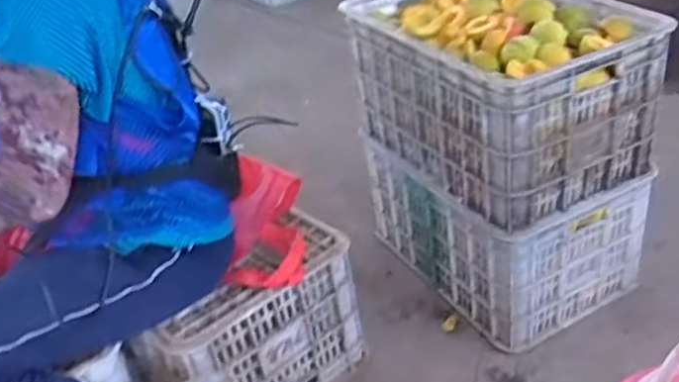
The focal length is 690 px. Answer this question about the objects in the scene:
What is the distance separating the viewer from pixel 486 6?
1184mm

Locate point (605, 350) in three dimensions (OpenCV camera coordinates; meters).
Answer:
(0.501, 0.300, 1.251)

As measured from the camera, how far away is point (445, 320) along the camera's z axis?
4.179ft

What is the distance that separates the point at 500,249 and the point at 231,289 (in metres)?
0.43

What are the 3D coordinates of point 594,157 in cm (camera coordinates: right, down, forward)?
(40.4, -5.3, 106.9)

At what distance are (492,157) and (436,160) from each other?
17.6 centimetres

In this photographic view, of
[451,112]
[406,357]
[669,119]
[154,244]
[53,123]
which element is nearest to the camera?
[53,123]

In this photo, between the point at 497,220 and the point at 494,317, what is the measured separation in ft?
0.80

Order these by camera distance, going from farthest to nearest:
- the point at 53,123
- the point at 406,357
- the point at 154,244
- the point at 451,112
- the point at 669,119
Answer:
the point at 669,119, the point at 406,357, the point at 451,112, the point at 154,244, the point at 53,123

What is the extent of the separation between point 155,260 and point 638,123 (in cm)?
76.2

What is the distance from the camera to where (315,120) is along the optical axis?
207.8 cm

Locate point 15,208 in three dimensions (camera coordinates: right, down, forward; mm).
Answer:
(-376, 22, 841)

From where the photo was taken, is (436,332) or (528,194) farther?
(436,332)

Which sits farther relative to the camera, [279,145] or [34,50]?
[279,145]

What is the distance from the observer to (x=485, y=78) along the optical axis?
964 millimetres

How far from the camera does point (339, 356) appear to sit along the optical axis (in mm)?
1212

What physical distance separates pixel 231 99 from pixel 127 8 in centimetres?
129.4

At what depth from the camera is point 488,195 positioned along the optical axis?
1.05 m

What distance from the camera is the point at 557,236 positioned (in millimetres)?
1113

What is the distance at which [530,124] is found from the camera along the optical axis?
3.280ft

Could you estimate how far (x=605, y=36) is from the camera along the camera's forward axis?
1.05 metres

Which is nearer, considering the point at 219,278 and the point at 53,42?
the point at 53,42

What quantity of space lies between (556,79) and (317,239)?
464 mm
